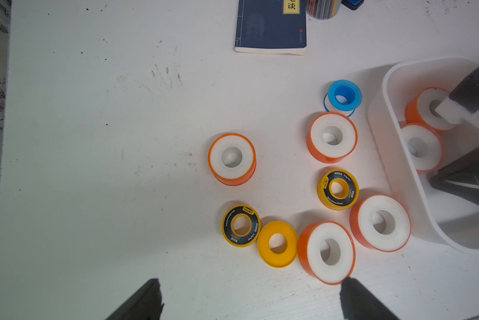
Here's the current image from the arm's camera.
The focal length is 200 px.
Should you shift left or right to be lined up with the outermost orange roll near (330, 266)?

Right, judging by the image.

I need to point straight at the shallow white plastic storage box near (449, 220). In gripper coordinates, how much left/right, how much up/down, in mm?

The gripper should go 281 mm right and 99 mm down.

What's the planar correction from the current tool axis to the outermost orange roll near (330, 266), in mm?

To center the outermost orange roll near (330, 266) on the tool axis, the gripper moves 91 mm right and 119 mm down.

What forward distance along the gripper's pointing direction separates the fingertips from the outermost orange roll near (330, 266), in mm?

Roughly 112 mm.

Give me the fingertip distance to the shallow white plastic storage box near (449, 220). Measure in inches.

I estimate 13.5 in.

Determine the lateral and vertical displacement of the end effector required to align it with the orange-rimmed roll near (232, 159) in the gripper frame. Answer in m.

To center the orange-rimmed roll near (232, 159) on the tool axis, the gripper moves 0.041 m left and 0.033 m down.

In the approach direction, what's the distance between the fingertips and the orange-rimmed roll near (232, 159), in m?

About 0.231 m along the axis.

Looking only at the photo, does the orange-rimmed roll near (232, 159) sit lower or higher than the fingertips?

The orange-rimmed roll near (232, 159) is higher in the photo.

